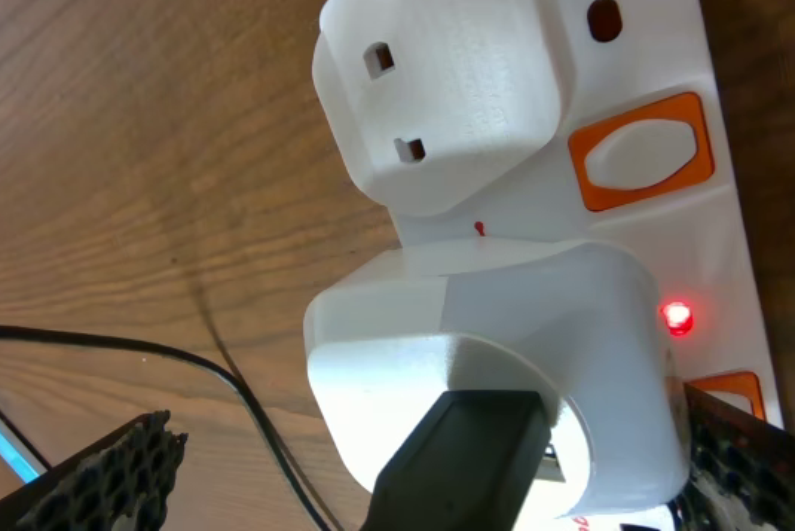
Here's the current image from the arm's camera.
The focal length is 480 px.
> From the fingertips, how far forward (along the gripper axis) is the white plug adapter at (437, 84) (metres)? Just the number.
0.024
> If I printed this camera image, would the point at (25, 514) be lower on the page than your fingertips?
Yes
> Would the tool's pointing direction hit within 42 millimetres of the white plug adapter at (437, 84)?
No
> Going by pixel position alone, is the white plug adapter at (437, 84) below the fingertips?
No
